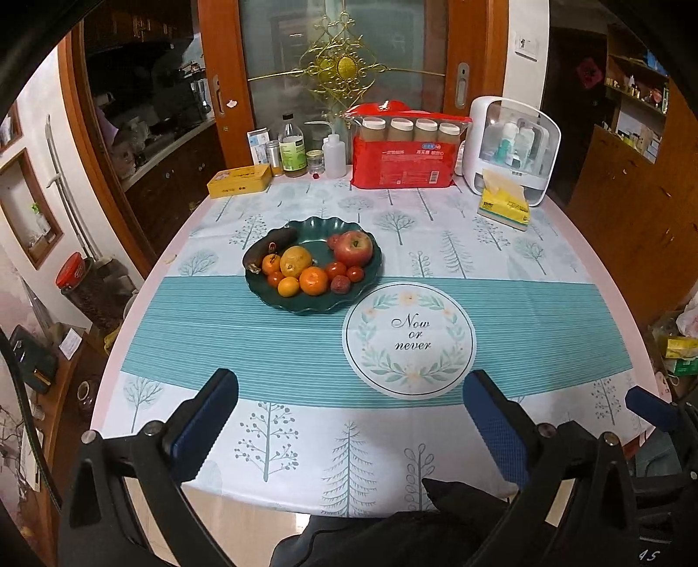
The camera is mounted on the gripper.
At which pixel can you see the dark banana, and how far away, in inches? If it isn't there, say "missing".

(271, 249), 18.6 inches

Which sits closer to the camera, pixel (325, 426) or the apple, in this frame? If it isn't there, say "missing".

Pixel (325, 426).

